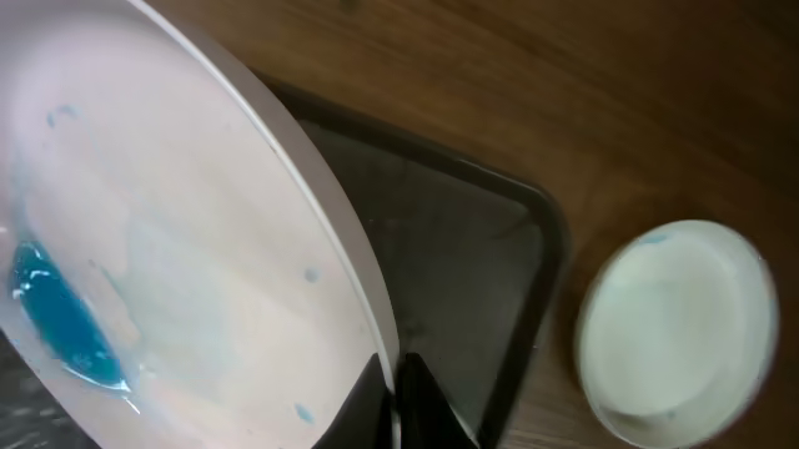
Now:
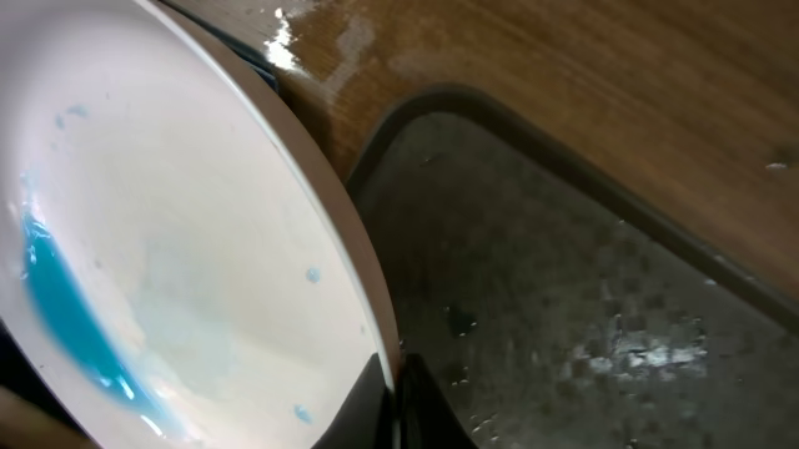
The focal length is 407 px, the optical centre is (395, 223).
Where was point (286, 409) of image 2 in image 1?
moved
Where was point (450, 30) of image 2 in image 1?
out of view
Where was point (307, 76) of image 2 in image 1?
out of view
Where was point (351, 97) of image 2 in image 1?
out of view
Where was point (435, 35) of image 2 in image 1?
out of view
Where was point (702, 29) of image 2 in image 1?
out of view
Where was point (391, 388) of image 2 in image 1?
on the gripper
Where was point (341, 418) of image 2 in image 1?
on the gripper
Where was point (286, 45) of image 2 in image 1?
out of view
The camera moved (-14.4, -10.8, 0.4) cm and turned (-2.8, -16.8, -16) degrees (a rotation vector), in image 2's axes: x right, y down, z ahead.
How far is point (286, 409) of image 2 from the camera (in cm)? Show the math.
Same point in image 1: it moved, so can't triangulate
Depth ≈ 11.9 cm
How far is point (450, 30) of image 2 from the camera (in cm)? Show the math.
Same point in image 1: out of view, so can't triangulate
Depth ≈ 24.0 cm
